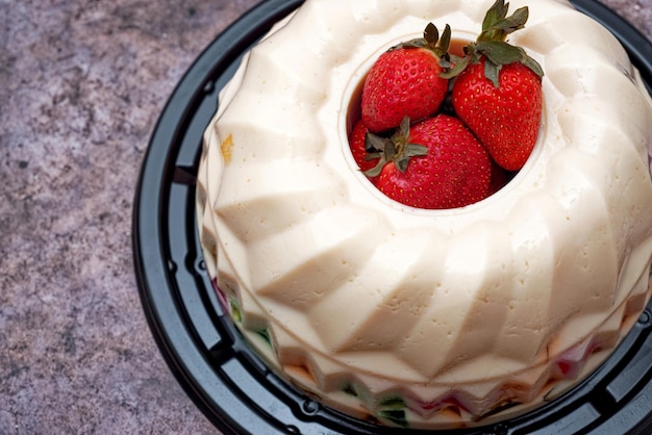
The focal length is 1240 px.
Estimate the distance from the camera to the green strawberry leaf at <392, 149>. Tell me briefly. It's roughly 50.2 cm from the lens.
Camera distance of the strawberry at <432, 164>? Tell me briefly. The depth is 49.8 cm.
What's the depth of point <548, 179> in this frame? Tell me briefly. The depth is 50.0 cm.
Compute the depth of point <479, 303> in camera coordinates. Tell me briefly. Looks like 49.4 cm.
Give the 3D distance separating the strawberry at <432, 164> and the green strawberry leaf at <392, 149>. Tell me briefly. Just about 1.8 cm.
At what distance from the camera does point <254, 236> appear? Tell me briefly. Estimated at 52.8 cm.
